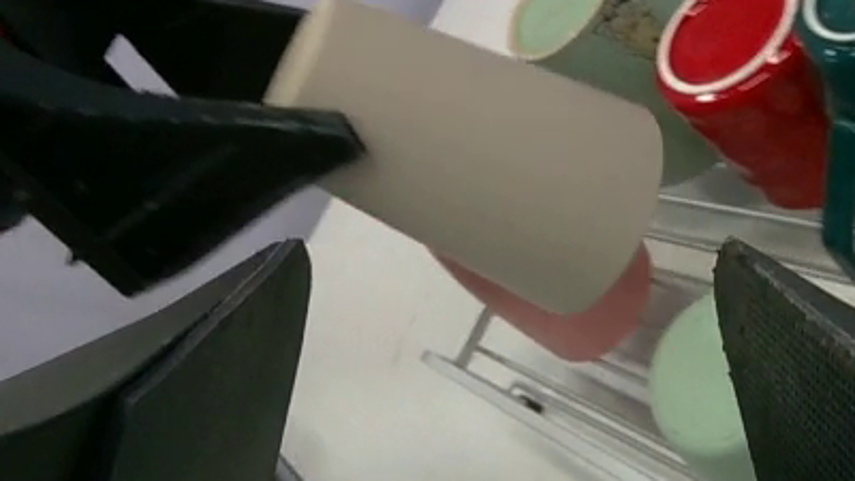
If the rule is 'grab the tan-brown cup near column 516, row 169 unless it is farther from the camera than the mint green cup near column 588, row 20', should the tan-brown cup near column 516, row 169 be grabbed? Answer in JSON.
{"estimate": "yes"}
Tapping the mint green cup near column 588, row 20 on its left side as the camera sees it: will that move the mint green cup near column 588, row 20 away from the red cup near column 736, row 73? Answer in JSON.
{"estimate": "no"}
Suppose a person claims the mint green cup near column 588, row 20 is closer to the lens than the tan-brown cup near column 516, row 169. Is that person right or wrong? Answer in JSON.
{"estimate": "wrong"}
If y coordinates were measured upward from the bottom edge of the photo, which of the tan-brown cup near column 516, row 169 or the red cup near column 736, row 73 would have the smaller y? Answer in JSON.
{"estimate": "the tan-brown cup"}
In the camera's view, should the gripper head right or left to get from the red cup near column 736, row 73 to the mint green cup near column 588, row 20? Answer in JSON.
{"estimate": "left"}
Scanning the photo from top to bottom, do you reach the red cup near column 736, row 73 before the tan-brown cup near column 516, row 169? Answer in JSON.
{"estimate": "yes"}
